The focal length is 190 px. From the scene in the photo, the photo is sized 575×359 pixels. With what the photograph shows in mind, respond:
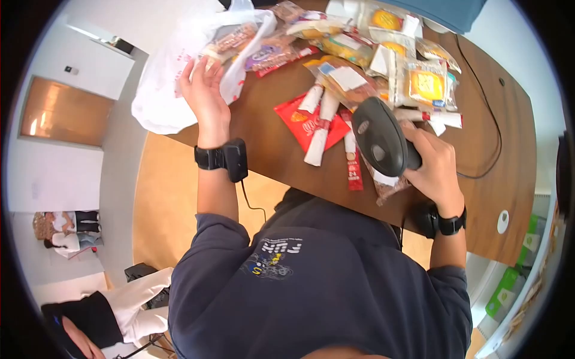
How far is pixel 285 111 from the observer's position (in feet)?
1.11

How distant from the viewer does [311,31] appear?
29.6 centimetres

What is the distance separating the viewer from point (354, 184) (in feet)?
1.01

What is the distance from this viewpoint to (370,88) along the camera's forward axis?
0.26 m

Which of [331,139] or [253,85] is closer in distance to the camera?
[331,139]

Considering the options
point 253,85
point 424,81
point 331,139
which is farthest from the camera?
point 253,85

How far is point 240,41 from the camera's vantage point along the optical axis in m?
0.34

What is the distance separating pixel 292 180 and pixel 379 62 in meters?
0.27

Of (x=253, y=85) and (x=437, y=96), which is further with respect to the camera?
(x=253, y=85)

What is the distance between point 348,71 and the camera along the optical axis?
28.0 centimetres

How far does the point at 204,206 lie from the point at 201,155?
0.310 feet

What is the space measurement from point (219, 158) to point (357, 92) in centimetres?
24.9

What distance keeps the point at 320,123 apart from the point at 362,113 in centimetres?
11.6

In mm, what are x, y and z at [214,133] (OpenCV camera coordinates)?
(-113, -67, 259)

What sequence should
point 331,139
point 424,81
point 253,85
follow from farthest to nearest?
1. point 253,85
2. point 331,139
3. point 424,81

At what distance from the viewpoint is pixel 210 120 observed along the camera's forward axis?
0.25 m

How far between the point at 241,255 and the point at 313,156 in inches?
7.78

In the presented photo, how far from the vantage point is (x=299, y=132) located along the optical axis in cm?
32.6

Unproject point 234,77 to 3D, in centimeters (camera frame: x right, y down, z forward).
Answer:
(-11.1, -20.2, 32.4)

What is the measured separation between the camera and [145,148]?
1.35m

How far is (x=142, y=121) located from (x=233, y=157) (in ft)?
1.06

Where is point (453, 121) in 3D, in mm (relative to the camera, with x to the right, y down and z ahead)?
(259, -88, 193)
